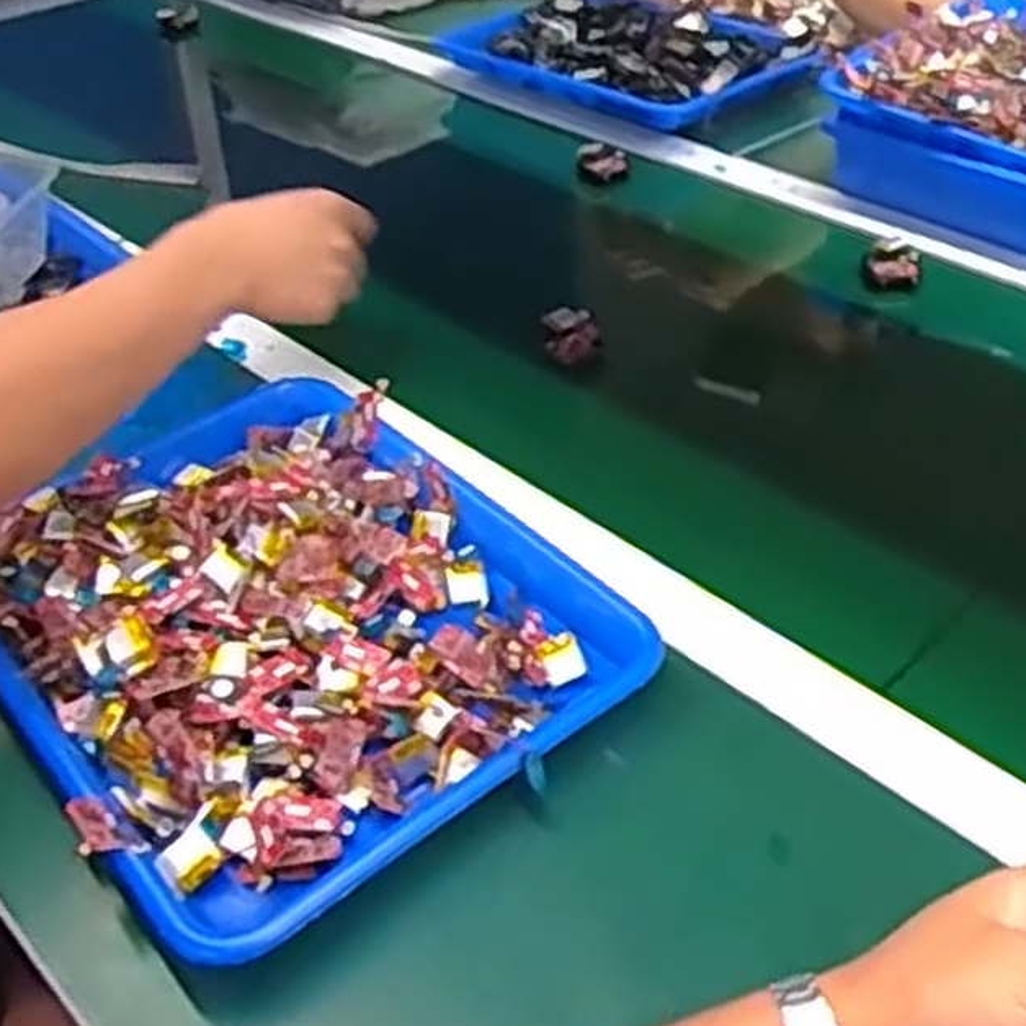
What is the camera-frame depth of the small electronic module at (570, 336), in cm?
87.5
